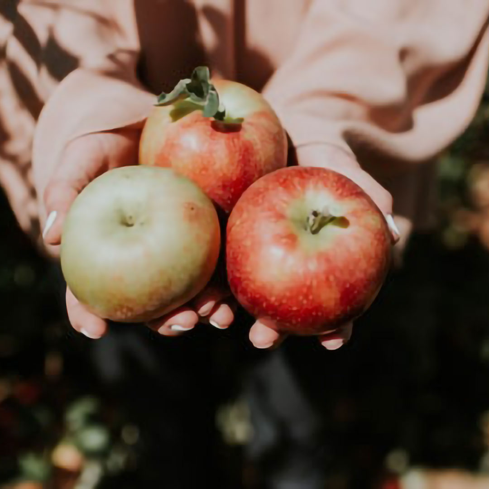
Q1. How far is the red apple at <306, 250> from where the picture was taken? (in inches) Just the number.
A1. 18.9

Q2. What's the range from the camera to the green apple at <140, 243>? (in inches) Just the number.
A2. 18.7

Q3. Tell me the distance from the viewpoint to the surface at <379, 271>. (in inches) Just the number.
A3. 19.3

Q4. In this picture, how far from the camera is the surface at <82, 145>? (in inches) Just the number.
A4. 20.3

